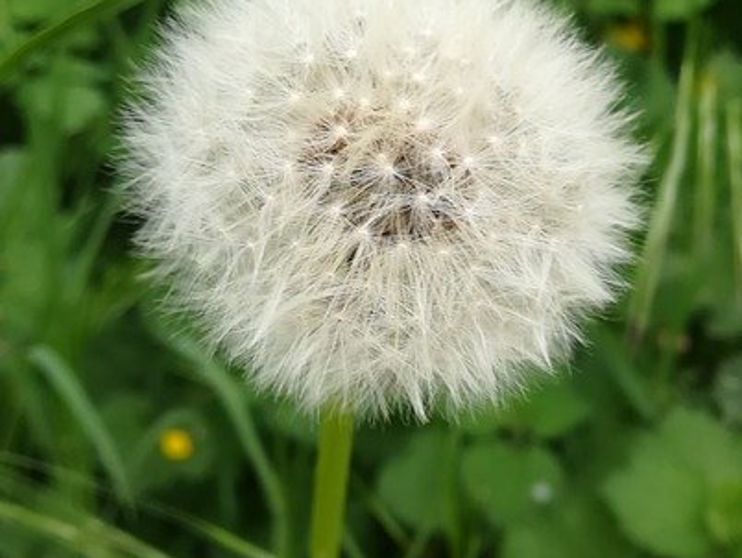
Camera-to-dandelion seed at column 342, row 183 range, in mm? Roughly 173mm
